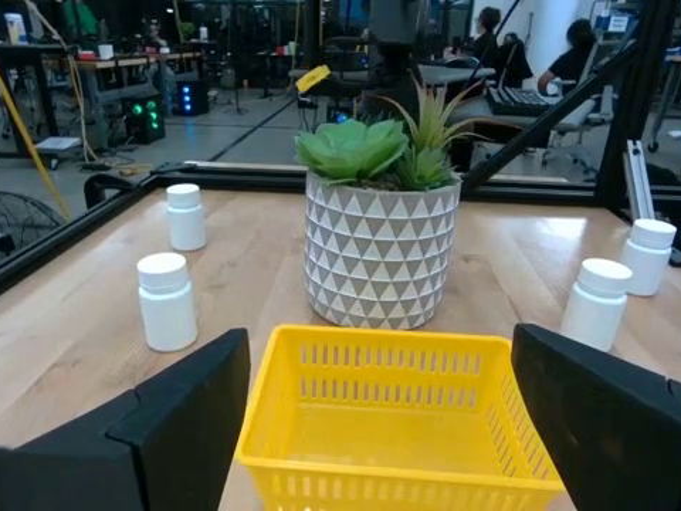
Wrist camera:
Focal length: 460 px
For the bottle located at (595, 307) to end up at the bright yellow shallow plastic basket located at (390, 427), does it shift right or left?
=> left
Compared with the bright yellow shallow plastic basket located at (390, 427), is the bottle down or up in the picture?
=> up
